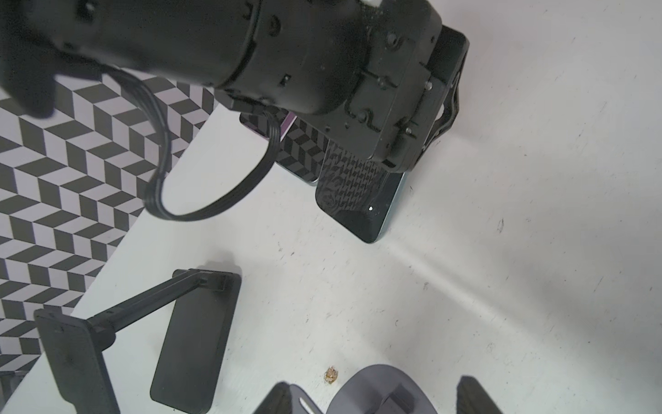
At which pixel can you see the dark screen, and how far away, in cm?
[367, 216], 24.4 cm

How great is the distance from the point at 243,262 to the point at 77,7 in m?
0.25

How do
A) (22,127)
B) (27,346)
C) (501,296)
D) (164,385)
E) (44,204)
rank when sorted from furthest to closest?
(27,346)
(44,204)
(22,127)
(164,385)
(501,296)

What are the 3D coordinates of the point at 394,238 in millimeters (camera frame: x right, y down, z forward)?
(53, 25, 241)

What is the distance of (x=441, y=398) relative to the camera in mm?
186

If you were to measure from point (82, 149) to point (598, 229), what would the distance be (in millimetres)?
524

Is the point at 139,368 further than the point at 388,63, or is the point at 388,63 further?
the point at 139,368

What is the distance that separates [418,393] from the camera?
19.3 cm

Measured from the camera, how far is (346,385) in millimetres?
216

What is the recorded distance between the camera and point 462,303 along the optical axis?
7.89 inches

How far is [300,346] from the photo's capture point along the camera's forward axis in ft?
0.80

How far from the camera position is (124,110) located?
0.41m

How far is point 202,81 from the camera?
0.11m

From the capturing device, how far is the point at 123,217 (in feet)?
1.52

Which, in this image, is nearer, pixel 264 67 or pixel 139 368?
pixel 264 67

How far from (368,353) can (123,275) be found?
315 mm

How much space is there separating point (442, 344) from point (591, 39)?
0.817ft

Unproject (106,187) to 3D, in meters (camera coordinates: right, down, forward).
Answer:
(-0.292, -0.022, 0.435)
